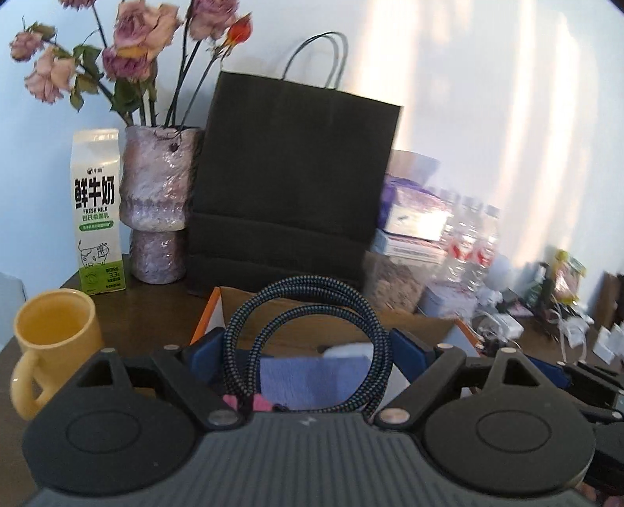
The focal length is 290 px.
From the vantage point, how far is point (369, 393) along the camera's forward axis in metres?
0.119

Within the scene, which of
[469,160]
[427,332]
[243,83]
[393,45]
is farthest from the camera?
[469,160]

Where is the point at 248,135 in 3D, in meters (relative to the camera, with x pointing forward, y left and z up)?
(0.357, 0.083, 0.155)

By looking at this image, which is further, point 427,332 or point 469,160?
point 469,160

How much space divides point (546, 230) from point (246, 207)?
2.418 ft

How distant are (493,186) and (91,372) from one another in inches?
26.59

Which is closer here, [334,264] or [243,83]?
[243,83]

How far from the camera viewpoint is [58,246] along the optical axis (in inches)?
18.32

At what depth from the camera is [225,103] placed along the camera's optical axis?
338 millimetres

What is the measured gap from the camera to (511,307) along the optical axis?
0.594 m

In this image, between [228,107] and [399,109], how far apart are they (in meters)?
0.224

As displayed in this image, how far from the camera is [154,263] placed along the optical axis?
0.406m

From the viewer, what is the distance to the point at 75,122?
0.384 metres

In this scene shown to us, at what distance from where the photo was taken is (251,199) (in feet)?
1.272

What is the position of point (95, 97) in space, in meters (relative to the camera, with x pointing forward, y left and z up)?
(0.375, 0.400, 0.293)

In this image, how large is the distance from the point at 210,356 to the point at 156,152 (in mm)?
320

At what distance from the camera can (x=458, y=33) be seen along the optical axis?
39.9 centimetres

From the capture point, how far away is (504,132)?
19.09 inches

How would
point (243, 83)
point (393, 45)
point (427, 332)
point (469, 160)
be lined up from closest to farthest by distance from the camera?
point (243, 83)
point (427, 332)
point (393, 45)
point (469, 160)

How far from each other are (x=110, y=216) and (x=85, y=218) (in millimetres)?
38

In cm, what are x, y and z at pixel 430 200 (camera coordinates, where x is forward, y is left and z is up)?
(38.5, -16.7, 7.5)

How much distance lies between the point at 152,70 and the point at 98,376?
0.340 meters
